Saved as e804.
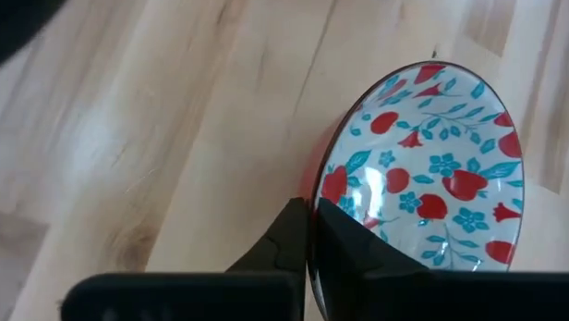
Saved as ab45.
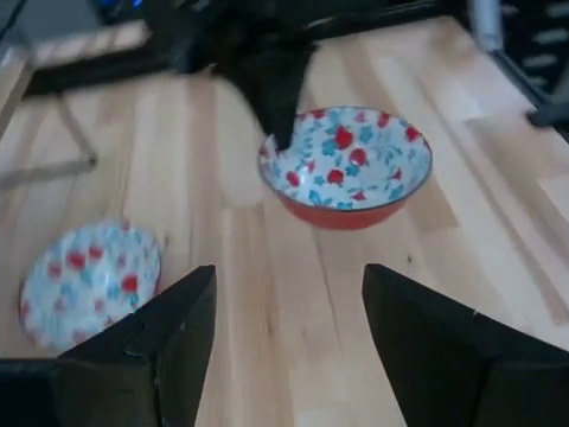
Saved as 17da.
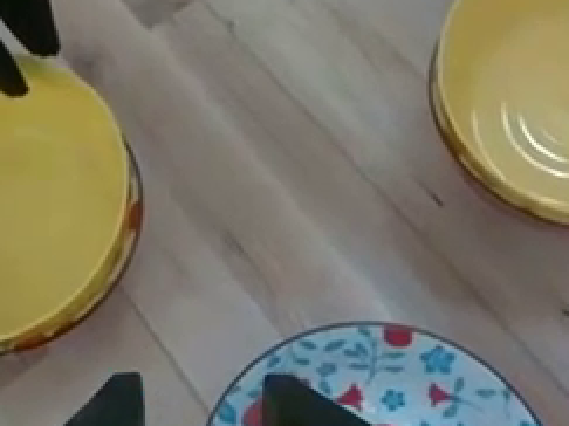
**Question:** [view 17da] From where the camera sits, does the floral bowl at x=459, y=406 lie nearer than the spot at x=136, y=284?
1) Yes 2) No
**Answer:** 1

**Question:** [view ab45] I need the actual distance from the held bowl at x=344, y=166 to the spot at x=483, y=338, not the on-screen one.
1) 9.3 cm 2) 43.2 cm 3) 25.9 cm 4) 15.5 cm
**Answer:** 3

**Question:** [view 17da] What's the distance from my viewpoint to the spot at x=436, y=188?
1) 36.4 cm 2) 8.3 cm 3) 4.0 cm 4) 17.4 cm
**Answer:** 1

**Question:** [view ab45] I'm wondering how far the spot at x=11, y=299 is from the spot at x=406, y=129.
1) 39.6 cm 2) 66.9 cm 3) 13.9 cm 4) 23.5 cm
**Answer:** 1

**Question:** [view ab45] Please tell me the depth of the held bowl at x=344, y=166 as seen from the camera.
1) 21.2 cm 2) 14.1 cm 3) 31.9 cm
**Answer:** 3

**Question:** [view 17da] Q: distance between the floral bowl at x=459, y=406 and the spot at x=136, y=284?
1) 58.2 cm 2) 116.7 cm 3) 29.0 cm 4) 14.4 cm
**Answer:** 4

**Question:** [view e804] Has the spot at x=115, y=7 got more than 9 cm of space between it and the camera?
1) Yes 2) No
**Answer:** 1

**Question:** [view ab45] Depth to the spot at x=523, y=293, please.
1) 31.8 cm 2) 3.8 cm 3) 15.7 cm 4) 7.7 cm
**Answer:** 1

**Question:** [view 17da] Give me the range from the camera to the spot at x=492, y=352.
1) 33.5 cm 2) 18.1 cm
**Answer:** 1

